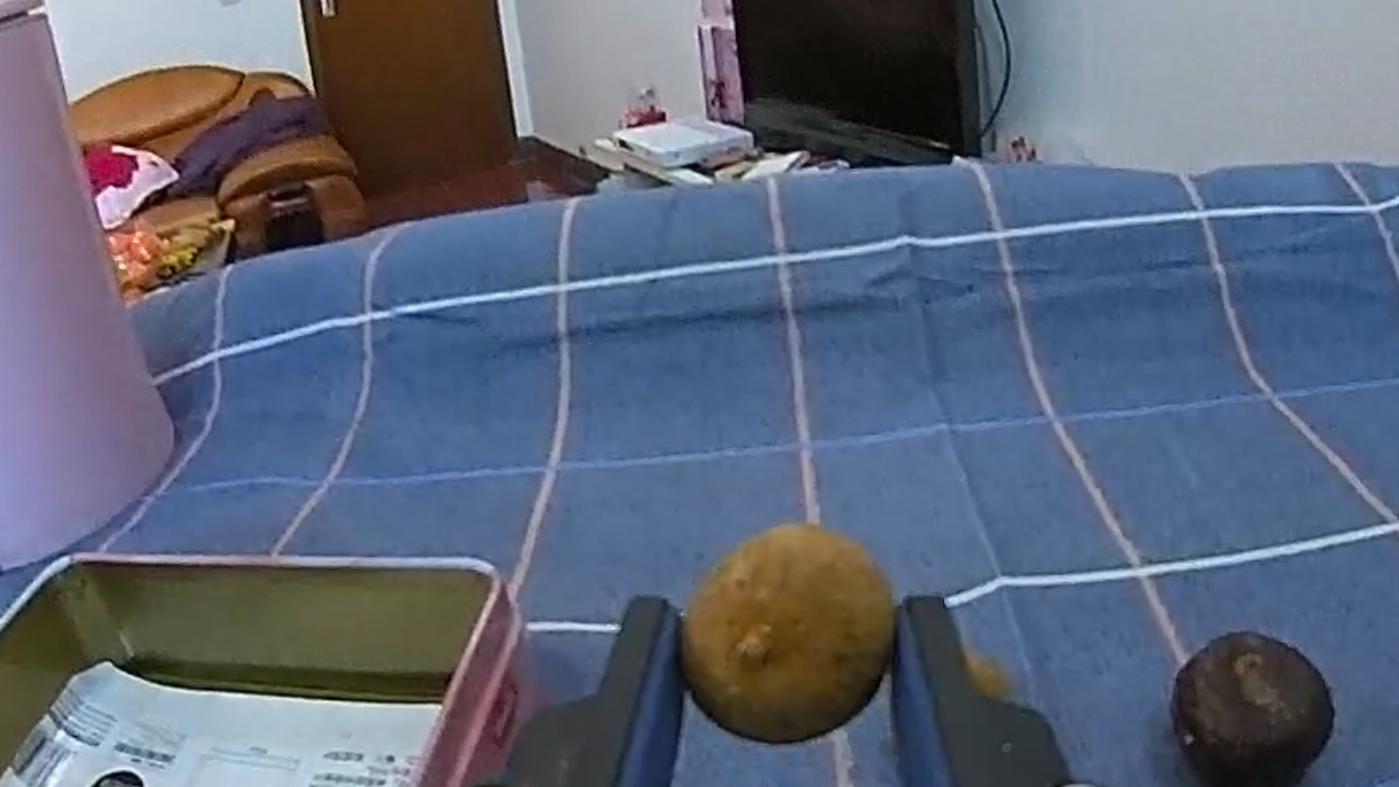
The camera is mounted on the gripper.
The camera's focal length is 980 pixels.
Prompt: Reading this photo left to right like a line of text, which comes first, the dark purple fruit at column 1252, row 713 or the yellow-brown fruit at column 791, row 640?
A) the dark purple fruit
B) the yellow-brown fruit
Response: B) the yellow-brown fruit

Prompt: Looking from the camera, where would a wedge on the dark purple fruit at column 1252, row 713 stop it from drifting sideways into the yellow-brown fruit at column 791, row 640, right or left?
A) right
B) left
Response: B) left

